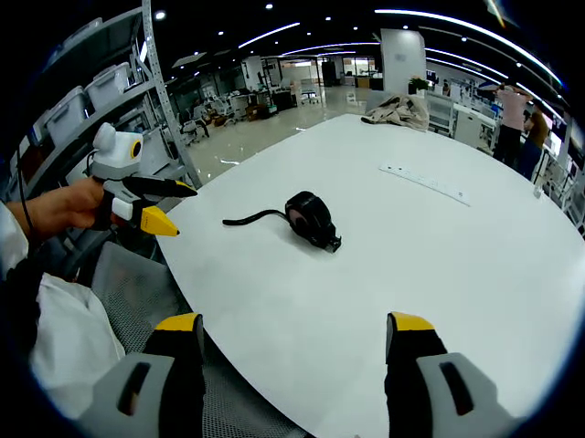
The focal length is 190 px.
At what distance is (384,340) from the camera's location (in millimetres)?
215

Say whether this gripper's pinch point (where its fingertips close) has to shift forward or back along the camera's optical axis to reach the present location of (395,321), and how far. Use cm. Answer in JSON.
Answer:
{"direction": "back", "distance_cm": 3.9}

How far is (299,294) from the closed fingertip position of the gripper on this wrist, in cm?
17.1

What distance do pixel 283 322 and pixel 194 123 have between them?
466.0 centimetres

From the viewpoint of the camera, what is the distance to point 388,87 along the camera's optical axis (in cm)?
388.9

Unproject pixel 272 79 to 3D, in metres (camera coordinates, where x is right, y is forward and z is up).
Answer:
(-0.708, 4.647, 4.461)

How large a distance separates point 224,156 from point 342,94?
13.562 ft

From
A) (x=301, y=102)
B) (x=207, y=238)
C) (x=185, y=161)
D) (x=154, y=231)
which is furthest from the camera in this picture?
(x=301, y=102)

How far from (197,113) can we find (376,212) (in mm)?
4728

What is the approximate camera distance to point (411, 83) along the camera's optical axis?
8.129 ft

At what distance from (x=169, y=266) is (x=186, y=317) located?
1.169 ft

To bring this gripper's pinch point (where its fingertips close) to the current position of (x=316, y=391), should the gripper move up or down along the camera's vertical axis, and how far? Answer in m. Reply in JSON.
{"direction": "down", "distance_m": 0.152}

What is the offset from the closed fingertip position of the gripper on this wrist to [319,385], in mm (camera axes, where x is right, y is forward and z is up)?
(26, 60, -146)

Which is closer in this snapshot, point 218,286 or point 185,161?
point 218,286

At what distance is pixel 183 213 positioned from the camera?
50.4 centimetres

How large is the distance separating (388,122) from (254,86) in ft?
17.316

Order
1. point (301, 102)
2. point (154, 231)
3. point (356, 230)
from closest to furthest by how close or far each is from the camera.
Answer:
point (154, 231), point (356, 230), point (301, 102)

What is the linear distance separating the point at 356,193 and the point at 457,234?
261mm

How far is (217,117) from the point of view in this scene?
4361mm

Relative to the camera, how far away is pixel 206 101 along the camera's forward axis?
4468 millimetres

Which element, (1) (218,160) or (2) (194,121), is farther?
(2) (194,121)

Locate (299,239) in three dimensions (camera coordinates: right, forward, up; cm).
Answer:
(0.6, 37.2, -2.7)

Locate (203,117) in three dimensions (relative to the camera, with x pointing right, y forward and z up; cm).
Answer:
(-237.0, 397.5, 278.1)

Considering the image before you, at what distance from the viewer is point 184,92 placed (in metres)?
4.227

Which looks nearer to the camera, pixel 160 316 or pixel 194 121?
pixel 160 316

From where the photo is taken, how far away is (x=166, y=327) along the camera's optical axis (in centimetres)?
7.8

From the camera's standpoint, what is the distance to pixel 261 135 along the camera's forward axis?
3.219 meters
